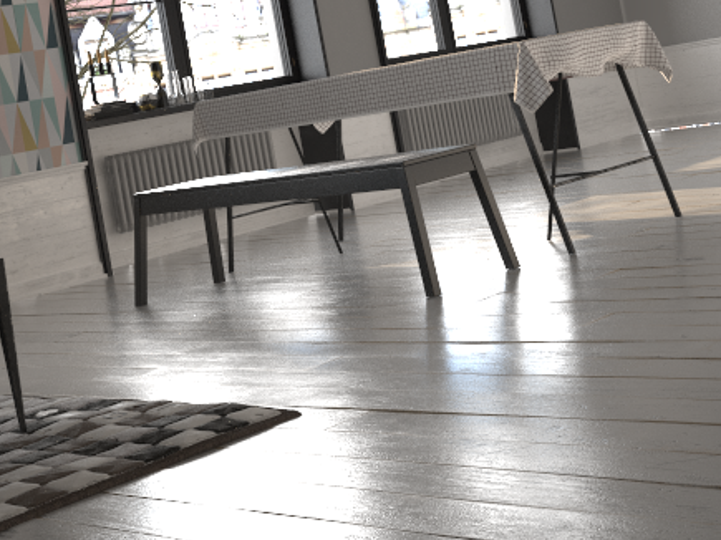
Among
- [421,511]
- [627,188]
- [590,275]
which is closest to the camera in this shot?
[421,511]

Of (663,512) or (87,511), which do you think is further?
(87,511)

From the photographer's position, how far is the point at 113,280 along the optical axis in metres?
7.25

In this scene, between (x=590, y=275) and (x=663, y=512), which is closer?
(x=663, y=512)

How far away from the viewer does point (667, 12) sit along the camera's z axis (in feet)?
34.9

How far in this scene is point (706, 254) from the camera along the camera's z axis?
4.80m

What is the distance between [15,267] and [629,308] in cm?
388

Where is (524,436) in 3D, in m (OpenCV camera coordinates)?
(0.32, 0.32, 2.99)

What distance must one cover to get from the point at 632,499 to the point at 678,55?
859cm

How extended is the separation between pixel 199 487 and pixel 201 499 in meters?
0.09

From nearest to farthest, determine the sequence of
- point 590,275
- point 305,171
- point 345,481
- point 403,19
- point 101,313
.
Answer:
1. point 345,481
2. point 590,275
3. point 305,171
4. point 101,313
5. point 403,19

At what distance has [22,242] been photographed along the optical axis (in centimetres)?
719

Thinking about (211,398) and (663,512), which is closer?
(663,512)

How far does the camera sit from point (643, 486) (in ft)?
8.35

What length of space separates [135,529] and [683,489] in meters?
1.01

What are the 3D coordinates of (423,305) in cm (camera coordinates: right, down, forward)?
(20, 11, 481)

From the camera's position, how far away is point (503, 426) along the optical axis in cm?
309

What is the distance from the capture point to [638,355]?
11.5ft

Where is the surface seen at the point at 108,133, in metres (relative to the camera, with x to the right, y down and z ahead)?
(-1.37, -0.74, 7.91)

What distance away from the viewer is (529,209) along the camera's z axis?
23.2 feet

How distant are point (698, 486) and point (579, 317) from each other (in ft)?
5.42

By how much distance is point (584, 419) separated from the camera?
3027 mm

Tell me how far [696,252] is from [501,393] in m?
1.72
